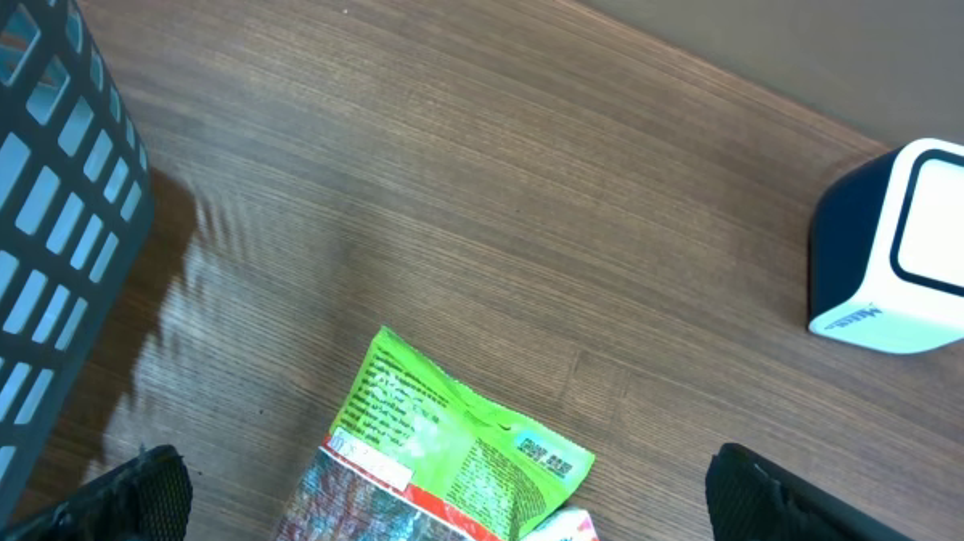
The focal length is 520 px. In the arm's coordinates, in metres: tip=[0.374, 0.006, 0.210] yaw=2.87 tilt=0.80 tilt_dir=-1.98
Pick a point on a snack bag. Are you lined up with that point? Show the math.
Snack bag: at (441, 474)
Where the gripper would land if it went straight down: (395, 471)
Gap right in the image ≈ 0.024 m
Gap up in the image ≈ -0.001 m
Image right, in the arm's axes = (cos(yaw), sin(yaw)) = (cos(2.87), sin(2.87)) = (-0.963, 0.268)
Image up, in the arm's axes = (-sin(yaw), cos(yaw)) = (-0.268, -0.963)
Move = gap right · image right + gap up · image up = 0.024 · (-0.963, 0.268) + (-0.001) · (-0.268, -0.963) = (-0.023, 0.007) m
Goal = tip + move = (0.374, 0.006) + (-0.023, 0.007) = (0.351, 0.013) m
Length of the move = √((-0.023)² + 0.007²) = 0.024 m
Lined up (within 0.02 m)? 0.024 ≥ 0.02, so no
